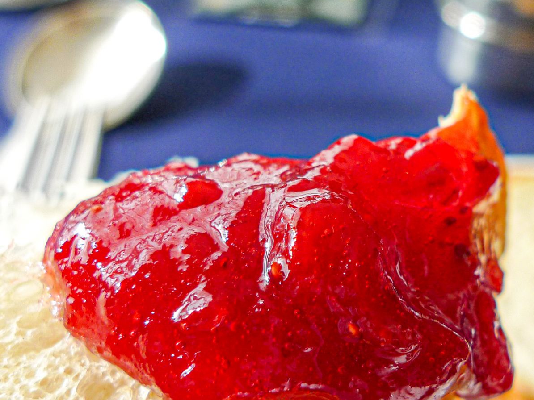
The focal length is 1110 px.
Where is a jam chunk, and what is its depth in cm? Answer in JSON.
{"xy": [295, 277], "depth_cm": 12.3}
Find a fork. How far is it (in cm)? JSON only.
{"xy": [14, 168], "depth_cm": 22.1}
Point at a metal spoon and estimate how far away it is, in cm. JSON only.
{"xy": [57, 92], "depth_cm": 25.7}
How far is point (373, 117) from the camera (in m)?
0.27
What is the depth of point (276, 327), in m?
0.12
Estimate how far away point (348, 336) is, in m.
0.12
